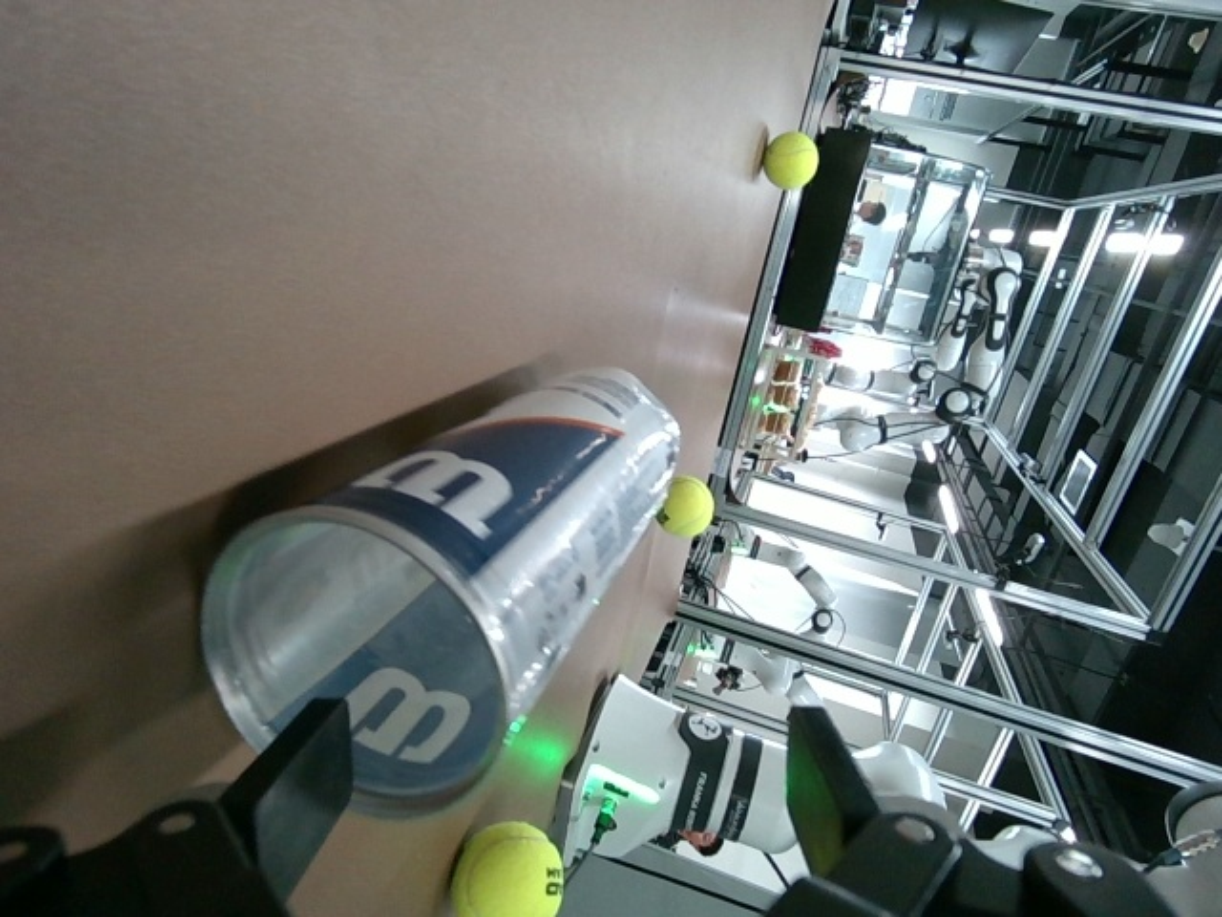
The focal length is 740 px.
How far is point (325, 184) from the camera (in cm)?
16.6
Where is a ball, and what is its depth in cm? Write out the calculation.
Pixel: (510, 870)
Edge pixels: (455, 869), (562, 869)
Size in pixels = 562 − 455 = 107 px
Physical size ≈ 6.2 cm
Distance from the camera = focal length × physical size / size in pixels = 740 × 6.2 / 107 = 42.9 cm
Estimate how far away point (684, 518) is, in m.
0.798
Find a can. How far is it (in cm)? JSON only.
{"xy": [485, 539], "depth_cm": 16.3}
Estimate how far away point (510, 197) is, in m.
0.262
